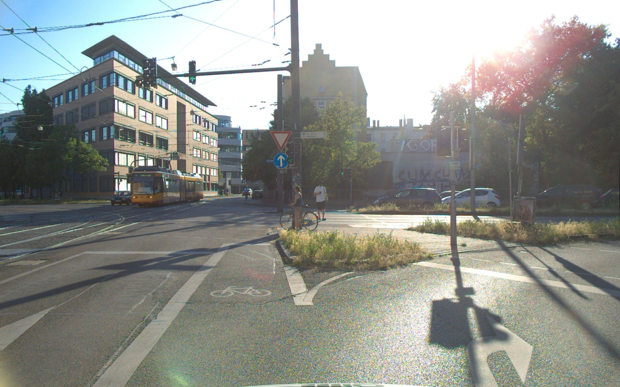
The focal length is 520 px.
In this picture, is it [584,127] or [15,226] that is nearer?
[15,226]

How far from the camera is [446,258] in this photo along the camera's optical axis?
1122 cm

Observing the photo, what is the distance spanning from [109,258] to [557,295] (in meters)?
8.42

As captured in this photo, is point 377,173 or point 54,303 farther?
point 377,173

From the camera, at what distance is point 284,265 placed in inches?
390

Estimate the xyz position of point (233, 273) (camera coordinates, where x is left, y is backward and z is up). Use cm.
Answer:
(140, -898, -137)

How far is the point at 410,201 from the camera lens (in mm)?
31276

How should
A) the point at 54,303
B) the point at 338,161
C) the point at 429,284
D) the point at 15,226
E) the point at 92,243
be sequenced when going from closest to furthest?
the point at 54,303 → the point at 429,284 → the point at 92,243 → the point at 15,226 → the point at 338,161

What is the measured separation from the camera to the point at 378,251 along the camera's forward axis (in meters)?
10.9

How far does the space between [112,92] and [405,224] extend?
62.0m

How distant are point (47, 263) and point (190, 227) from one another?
34.8 feet

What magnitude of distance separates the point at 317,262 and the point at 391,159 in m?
45.7

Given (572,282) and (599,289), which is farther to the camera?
(572,282)

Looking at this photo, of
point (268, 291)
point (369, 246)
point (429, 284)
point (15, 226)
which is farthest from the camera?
point (15, 226)

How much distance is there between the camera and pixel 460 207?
2862cm

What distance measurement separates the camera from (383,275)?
358 inches

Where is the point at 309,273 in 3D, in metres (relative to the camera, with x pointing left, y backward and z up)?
(0.09, -9.06, -1.38)

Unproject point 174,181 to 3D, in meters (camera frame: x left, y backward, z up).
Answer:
(14.36, -53.28, 0.88)

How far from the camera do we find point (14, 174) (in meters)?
75.3

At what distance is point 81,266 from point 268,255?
383 centimetres

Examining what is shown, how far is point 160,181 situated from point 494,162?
28.5 meters

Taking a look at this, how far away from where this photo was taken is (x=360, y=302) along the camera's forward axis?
6.78m

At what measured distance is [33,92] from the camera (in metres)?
73.7
